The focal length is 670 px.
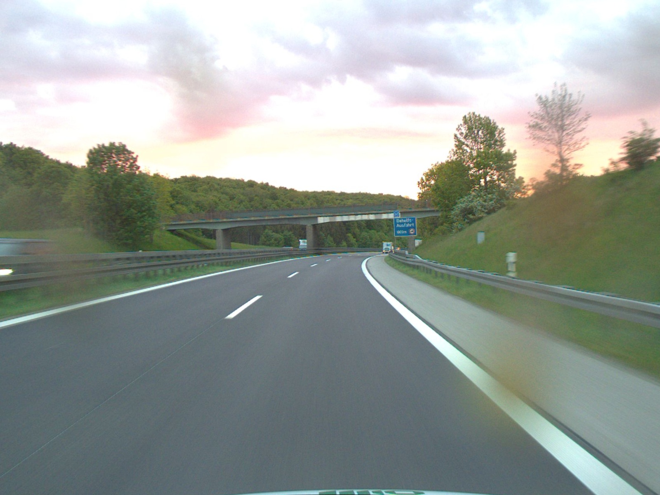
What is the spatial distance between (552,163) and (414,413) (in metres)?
49.6

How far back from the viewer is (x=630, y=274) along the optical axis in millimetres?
16631

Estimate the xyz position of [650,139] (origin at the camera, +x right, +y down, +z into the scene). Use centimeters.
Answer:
(1661, -532, 3435)

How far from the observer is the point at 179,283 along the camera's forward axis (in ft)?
83.3

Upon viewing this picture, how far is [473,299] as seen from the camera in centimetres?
1853

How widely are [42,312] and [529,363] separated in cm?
1023

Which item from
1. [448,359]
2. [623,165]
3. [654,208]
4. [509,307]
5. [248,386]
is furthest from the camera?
[623,165]

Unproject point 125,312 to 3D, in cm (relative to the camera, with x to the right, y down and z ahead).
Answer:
(-451, 137, 1476)

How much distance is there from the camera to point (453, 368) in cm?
850

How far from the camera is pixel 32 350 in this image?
9.34m

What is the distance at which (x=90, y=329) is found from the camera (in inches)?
459

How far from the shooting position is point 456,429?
18.7 ft

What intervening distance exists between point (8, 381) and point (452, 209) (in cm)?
7354

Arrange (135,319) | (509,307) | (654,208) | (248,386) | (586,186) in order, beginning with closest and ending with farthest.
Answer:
(248,386) < (135,319) < (509,307) < (654,208) < (586,186)

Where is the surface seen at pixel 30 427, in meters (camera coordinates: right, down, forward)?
(-2.48, 1.42, 5.56)

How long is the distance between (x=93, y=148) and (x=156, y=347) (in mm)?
71845

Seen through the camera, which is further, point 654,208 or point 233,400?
point 654,208

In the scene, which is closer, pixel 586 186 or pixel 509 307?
pixel 509 307

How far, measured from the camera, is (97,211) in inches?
2904

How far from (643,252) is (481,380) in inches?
529

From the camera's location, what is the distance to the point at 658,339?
30.4 feet

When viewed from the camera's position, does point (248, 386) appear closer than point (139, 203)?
Yes

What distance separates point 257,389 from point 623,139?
3364 centimetres
